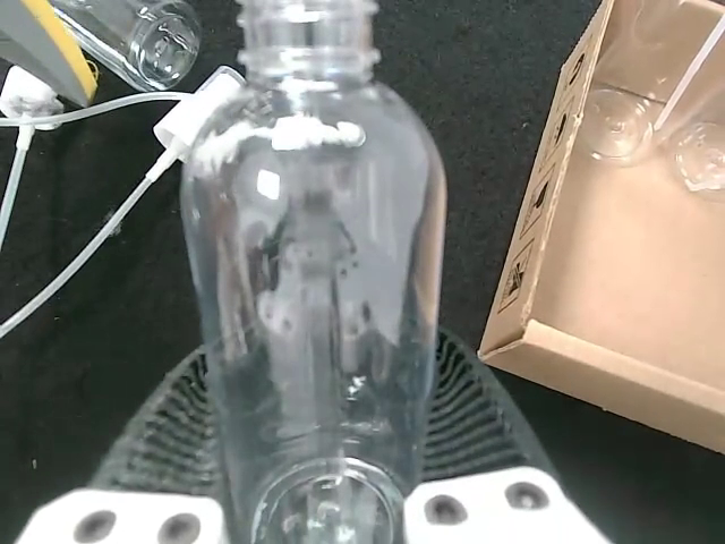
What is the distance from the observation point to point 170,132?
0.747 ft

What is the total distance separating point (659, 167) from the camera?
0.235m

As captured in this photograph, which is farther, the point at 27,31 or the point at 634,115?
the point at 634,115

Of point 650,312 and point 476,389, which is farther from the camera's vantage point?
point 650,312

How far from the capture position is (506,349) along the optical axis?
0.173m

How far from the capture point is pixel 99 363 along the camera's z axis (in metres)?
0.194

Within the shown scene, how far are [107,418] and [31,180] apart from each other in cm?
10.7

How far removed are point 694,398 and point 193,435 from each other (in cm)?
15.2

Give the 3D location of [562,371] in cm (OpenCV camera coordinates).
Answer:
(7.0, 3.6, 17.4)

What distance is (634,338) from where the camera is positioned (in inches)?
8.22

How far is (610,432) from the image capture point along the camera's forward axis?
189 millimetres

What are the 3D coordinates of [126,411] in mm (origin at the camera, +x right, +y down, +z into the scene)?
(-83, 53, 188)

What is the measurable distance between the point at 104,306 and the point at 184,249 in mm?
37

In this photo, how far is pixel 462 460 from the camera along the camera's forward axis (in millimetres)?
112

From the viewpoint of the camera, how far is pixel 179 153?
0.223 m

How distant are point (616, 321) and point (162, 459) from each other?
0.589ft

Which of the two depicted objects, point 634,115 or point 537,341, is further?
point 634,115

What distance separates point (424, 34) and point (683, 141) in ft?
0.425

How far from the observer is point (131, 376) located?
19.2 cm

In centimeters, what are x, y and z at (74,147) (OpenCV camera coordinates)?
(-12.1, -5.1, 22.2)

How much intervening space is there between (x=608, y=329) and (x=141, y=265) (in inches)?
7.46
